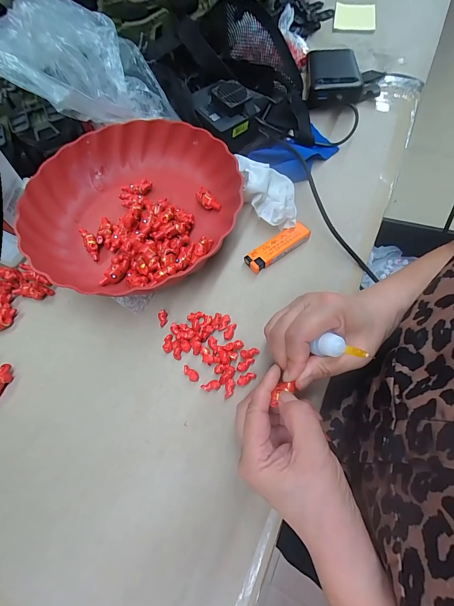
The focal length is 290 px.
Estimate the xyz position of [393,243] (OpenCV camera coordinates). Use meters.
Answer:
(0.646, -0.230, 1.108)

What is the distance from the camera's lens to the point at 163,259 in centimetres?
30.3

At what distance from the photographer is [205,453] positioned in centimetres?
24.8

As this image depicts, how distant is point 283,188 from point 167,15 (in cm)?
39.1

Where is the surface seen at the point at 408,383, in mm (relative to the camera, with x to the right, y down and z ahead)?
(128, 57, 202)

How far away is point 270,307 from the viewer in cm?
30.1

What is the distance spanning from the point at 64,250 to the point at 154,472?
26.6cm

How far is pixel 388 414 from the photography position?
20.9 cm

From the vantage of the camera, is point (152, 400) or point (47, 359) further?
point (47, 359)

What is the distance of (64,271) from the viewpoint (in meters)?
0.32

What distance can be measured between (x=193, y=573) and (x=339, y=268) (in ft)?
1.01

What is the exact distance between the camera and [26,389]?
0.939ft

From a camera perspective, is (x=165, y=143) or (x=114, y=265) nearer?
(x=114, y=265)

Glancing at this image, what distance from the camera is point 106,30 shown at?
0.34 m

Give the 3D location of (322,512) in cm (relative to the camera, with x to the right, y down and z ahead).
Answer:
(5.9, 12.9, 17.6)

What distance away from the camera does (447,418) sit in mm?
166

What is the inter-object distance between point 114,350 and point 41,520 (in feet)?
0.48

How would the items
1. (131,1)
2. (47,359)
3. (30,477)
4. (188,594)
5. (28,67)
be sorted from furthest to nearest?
(131,1), (28,67), (47,359), (30,477), (188,594)

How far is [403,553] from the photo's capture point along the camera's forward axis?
0.16 meters

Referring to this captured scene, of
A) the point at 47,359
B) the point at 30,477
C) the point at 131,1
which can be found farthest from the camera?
the point at 131,1

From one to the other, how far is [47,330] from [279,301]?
0.838 feet

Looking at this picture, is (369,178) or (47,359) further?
(369,178)

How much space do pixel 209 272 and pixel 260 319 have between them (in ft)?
0.26
